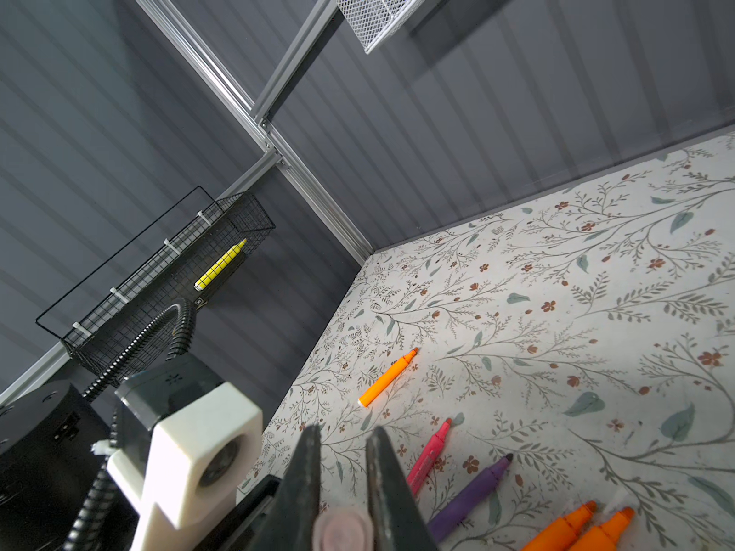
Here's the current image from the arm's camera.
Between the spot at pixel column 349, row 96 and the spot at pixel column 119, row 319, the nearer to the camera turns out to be the spot at pixel column 119, row 319.
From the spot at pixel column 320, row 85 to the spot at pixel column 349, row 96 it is 7.0 cm.
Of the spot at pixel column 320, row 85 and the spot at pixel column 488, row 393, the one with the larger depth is the spot at pixel column 320, row 85.
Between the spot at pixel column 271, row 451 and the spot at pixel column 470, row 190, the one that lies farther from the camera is the spot at pixel column 470, row 190.
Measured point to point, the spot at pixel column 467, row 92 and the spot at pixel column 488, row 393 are 45.4 cm apart.
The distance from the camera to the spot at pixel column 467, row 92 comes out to 53.6 cm.
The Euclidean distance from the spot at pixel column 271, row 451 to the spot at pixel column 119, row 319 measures 36.2 cm.
